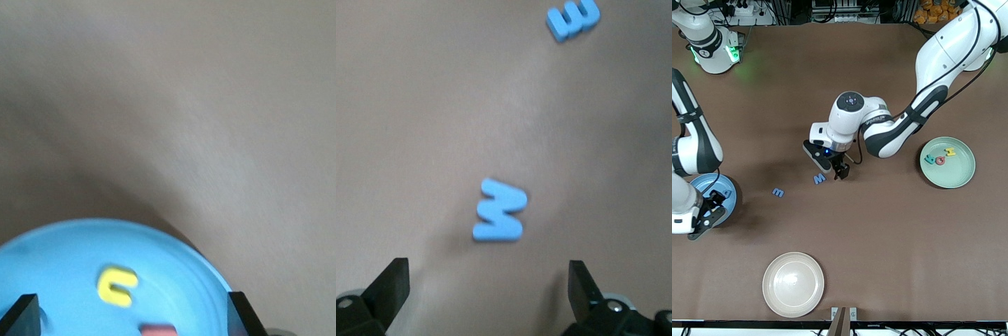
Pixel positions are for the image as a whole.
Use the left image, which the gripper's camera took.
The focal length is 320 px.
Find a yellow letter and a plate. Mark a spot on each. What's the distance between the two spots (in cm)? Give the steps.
Yellow letter: at (105, 286), depth ≈ 21.2 cm
Plate: at (14, 270), depth ≈ 20.0 cm
Offset in the image plane ≈ 5.7 cm
Depth offset = 21.2 − 20.0 = 1.2 cm
Total distance = √(offset in the image plane² + depth offset²) = √(5.7² + 1.2²) = 5.8 cm
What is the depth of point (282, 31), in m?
0.20
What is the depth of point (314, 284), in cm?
23.2
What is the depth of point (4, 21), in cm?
19.2
